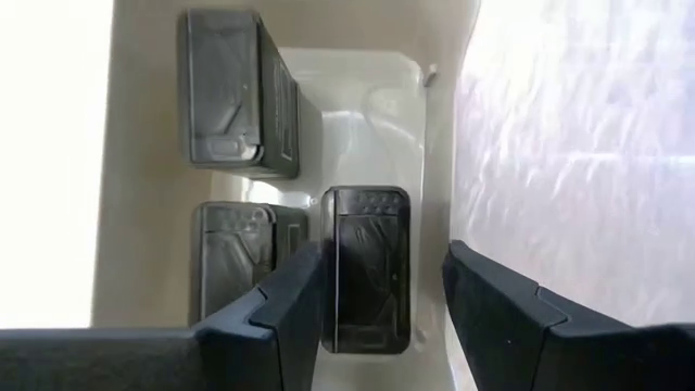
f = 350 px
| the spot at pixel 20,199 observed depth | 21 centimetres |
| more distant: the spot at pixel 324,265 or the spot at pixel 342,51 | the spot at pixel 342,51 |
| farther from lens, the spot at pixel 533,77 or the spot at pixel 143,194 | the spot at pixel 533,77 |
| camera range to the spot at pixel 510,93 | 20 centimetres |
